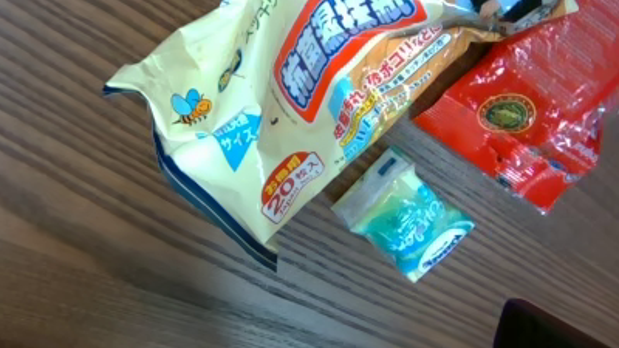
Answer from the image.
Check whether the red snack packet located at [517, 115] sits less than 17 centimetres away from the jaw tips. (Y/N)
N.

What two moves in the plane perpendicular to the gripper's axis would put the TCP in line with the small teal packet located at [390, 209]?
Right 7.9 centimetres and down 7.6 centimetres.

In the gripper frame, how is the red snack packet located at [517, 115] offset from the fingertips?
Right 14.7 centimetres, down 3.0 centimetres and forward 18.1 centimetres.

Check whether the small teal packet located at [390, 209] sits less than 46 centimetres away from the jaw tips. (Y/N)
Y.

